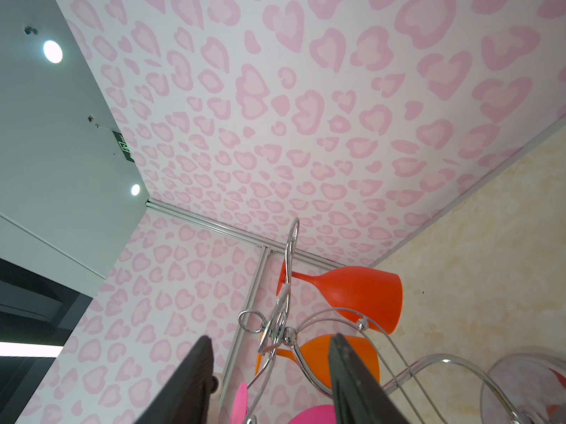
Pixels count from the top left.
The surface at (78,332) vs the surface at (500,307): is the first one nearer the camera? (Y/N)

N

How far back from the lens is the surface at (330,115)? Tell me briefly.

Roughly 50.6 cm.

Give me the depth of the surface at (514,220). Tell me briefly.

Looks like 40.4 cm.

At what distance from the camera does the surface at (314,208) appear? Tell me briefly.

About 76.1 cm from the camera.

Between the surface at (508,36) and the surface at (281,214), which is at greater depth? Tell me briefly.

The surface at (281,214) is deeper.

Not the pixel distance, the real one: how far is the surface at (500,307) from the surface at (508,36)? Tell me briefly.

About 36.1 cm.

